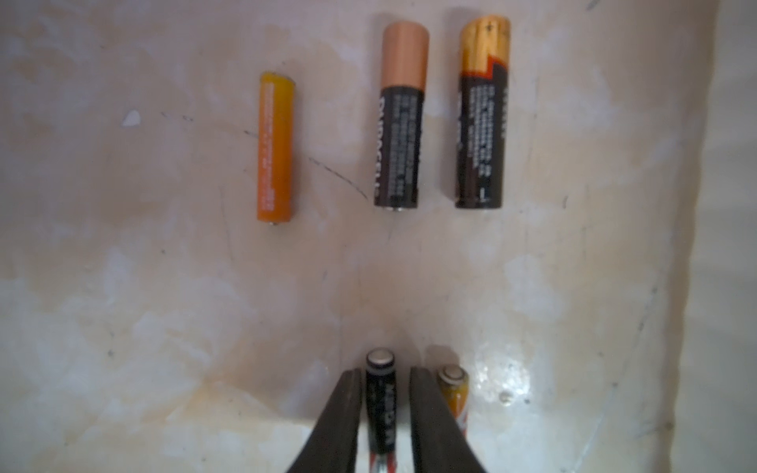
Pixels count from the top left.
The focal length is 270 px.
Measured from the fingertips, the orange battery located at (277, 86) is 9.9cm away.
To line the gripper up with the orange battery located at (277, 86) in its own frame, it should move 3.2cm to the left and 8.9cm up.
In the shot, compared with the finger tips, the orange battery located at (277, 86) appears higher.
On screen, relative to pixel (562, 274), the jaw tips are lower.
